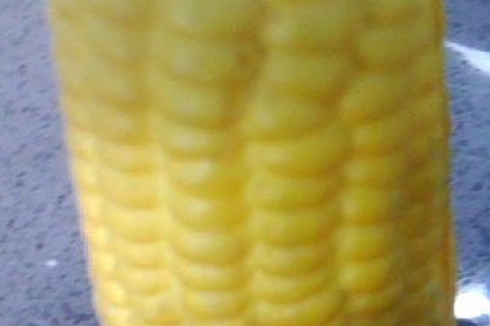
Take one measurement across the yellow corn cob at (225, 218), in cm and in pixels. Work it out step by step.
True size ≈ 4.2 cm
Endpoints: (84, 225), (448, 209)
Apparent size = sqrt((448 - 84)^2 + (225 - 209)^2) = 364 px
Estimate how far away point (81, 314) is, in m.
0.243
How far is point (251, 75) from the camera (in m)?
0.073
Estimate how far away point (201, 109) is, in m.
0.074
